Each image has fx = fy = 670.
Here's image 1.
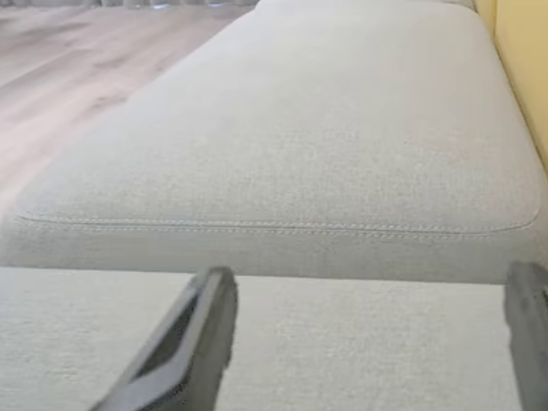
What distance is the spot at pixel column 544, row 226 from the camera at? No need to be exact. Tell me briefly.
Roughly 60 centimeters.
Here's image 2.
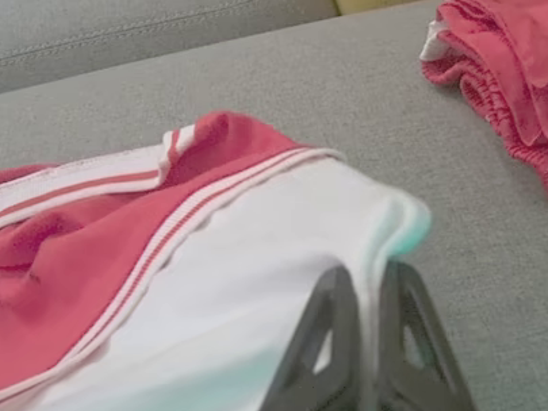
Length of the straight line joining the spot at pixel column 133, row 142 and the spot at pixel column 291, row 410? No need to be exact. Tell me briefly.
Best guess: 30 centimeters.
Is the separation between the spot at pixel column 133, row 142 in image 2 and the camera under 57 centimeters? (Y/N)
Y.
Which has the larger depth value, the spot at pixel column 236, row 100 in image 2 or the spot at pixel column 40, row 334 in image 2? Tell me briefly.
The spot at pixel column 236, row 100 in image 2 is more distant.
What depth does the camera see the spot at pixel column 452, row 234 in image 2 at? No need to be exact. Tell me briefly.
26 centimeters.
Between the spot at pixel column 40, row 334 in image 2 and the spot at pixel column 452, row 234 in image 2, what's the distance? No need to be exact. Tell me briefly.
Just about 16 centimeters.
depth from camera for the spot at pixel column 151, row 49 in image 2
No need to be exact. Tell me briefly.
It's about 63 centimeters away.
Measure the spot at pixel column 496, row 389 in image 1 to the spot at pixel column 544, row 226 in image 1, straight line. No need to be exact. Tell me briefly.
That's roughly 32 centimeters.
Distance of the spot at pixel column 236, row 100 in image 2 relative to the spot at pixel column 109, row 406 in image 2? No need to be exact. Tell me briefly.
approx 27 centimeters
